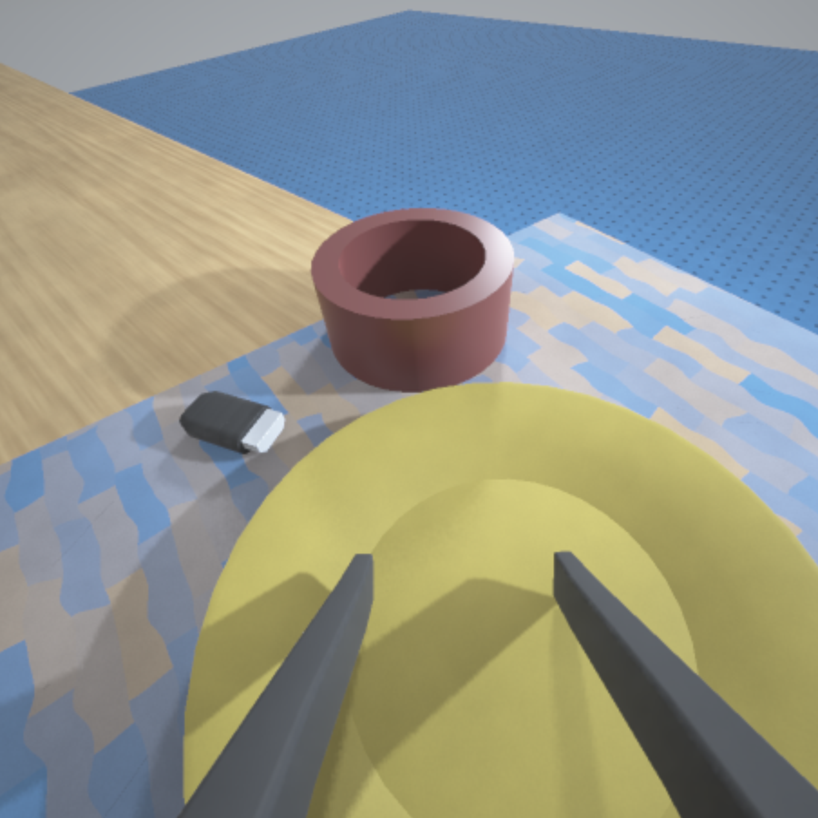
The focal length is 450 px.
**Question:** In order to align with the roll of tape @ (417, 328), should the arm translate left or right? Tell me briefly.
**Answer:** Left, as far as I can tell.

**Question:** Move the jaws to point at the plug @ (232, 422): how far each way? Tell me briefly.
**Answer:** That's 0.103 m left and 0.046 m up.

**Question:** Is the gripper's aim off the point at (196, 581) by no more than 0.04 m?
**Answer:** Nope

**Question:** How much more must the gripper move forward for its fingers to be level with the roll of tape @ (417, 328)? Tell me briefly.
**Answer:** Roughly 0.052 m ahead of the tips.

